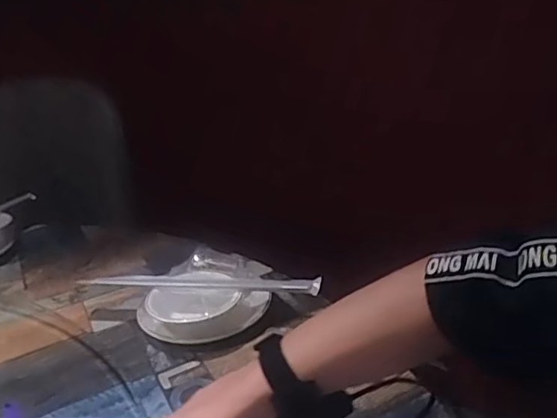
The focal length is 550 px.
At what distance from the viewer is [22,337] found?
2.293 feet

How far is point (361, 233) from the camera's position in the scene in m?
0.656

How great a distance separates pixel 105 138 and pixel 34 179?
0.178 m

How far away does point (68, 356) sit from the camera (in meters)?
0.650

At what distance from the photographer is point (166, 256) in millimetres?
850

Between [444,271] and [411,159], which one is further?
[411,159]

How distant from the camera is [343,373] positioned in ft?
1.355

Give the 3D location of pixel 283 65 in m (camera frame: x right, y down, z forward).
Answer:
(0.004, -0.117, 0.446)

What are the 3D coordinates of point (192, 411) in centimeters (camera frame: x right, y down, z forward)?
(-6.8, 16.0, 43.8)

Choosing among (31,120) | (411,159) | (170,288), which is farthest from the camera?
(31,120)

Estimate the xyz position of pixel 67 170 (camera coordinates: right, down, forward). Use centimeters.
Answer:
(-41.3, -7.6, 108.4)

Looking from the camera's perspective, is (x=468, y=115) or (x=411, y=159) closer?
(x=468, y=115)

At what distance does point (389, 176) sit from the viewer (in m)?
0.562

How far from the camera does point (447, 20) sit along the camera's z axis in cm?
33.8

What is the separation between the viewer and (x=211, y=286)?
26.70 inches

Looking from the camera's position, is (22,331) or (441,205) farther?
(22,331)

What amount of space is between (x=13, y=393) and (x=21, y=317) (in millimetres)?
164

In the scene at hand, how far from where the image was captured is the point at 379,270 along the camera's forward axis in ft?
2.293

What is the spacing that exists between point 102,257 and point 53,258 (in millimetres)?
87

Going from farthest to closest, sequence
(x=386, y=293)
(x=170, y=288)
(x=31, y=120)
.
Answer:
(x=31, y=120), (x=170, y=288), (x=386, y=293)

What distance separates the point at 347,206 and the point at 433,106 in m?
0.196

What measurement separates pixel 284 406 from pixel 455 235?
0.321 meters

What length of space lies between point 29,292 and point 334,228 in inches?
18.19
